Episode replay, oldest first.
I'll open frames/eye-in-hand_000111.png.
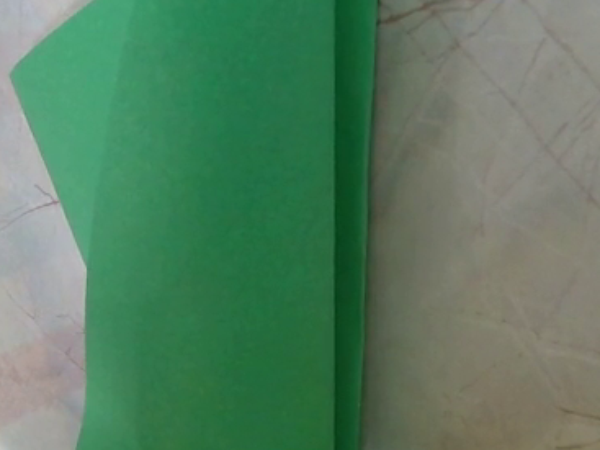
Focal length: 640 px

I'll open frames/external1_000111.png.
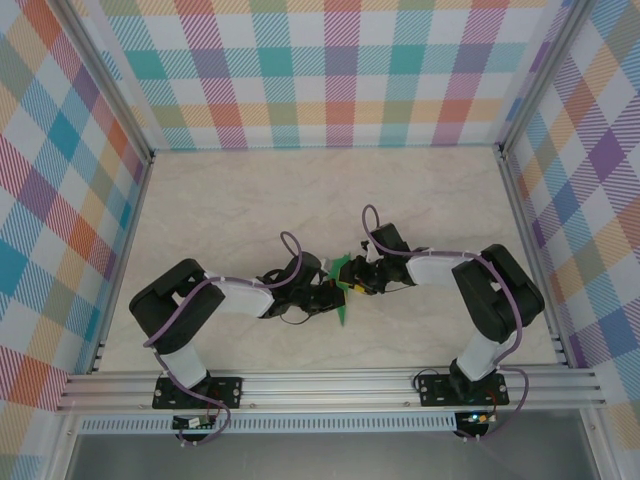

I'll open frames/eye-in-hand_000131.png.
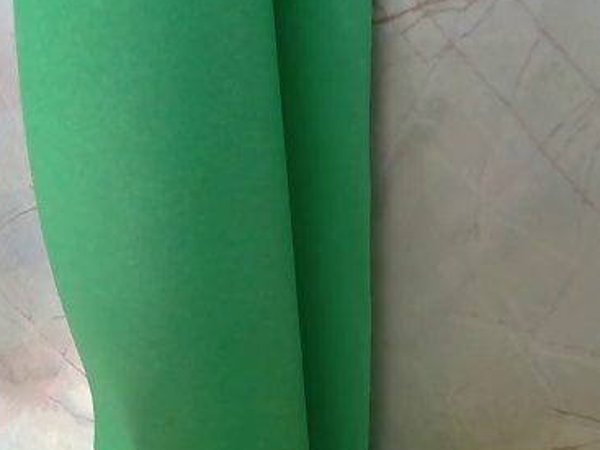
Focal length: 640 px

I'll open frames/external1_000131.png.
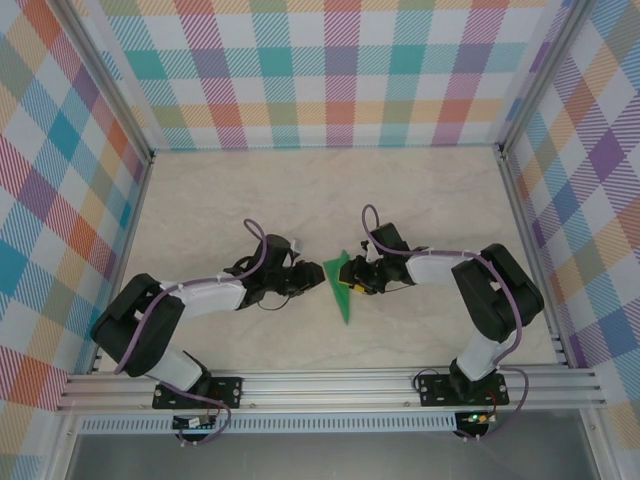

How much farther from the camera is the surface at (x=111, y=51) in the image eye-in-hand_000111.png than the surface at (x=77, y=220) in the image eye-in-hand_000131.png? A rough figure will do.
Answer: 29 mm
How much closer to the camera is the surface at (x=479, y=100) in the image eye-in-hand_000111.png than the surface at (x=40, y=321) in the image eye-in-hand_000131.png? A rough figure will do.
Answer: 83 mm
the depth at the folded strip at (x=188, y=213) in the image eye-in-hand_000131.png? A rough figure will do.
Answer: About 64 mm
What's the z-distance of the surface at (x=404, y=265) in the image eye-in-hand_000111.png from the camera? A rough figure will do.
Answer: About 78 mm
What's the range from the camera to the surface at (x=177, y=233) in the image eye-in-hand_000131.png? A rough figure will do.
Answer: About 65 mm
